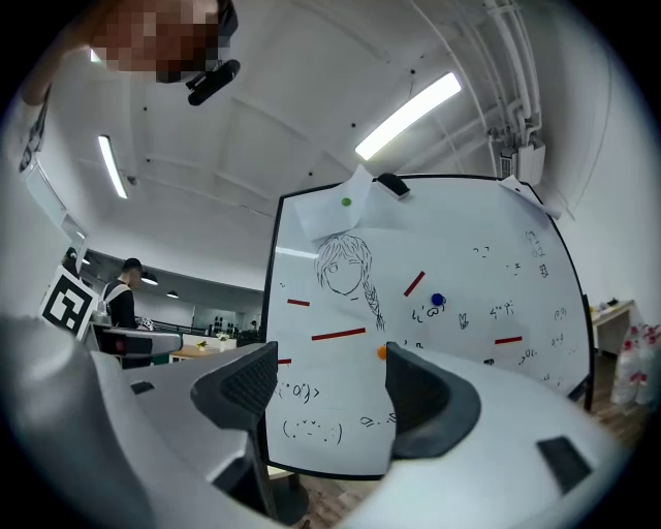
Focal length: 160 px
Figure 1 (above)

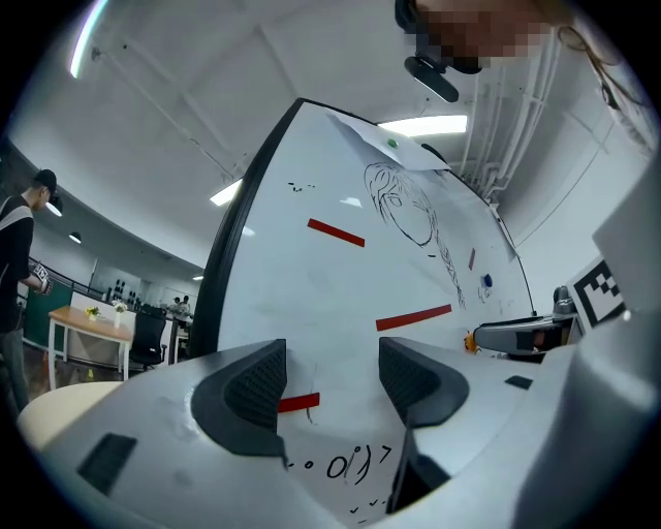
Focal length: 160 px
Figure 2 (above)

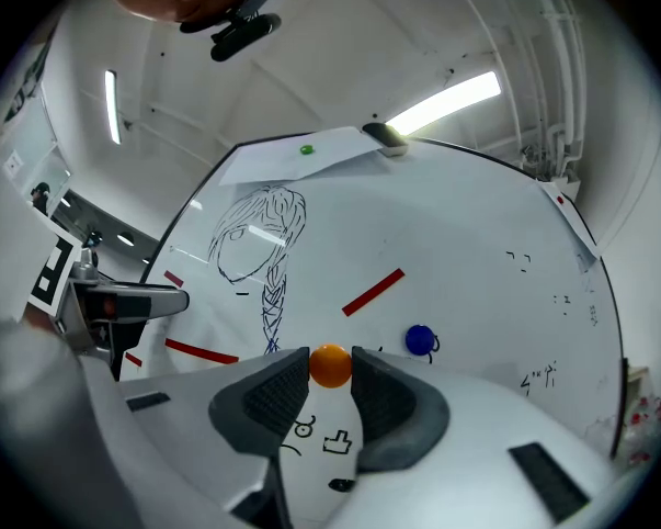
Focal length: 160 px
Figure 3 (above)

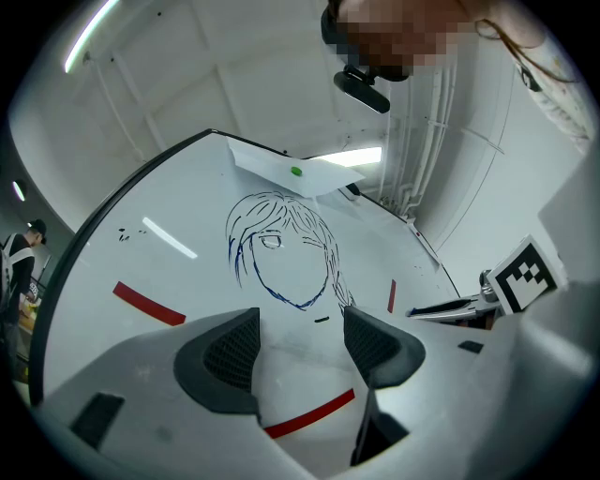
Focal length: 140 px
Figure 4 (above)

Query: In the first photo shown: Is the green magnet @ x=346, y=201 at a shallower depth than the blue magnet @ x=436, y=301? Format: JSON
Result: {"estimate": false}
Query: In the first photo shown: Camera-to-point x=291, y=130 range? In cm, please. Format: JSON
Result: {"estimate_cm": 175.6}
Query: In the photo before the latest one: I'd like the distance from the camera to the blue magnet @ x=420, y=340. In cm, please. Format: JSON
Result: {"estimate_cm": 13.5}
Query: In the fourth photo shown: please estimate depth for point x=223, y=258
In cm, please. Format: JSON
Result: {"estimate_cm": 11.8}
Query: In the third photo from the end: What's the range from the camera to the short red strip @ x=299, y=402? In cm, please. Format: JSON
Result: {"estimate_cm": 9.0}
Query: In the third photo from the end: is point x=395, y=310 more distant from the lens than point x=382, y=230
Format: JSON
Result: {"estimate": false}
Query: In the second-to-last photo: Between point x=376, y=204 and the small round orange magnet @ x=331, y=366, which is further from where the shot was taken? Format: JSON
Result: {"estimate": "point x=376, y=204"}
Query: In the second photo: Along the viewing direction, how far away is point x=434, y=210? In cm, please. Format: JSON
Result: {"estimate_cm": 26.2}
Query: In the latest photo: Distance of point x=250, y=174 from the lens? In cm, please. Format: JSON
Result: {"estimate_cm": 22.6}
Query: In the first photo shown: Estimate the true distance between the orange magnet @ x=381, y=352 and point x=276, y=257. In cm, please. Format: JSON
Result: {"estimate_cm": 38.7}
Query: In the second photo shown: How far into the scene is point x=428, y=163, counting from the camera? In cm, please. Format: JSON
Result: {"estimate_cm": 31.9}
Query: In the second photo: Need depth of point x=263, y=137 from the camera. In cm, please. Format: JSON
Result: {"estimate_cm": 184.0}
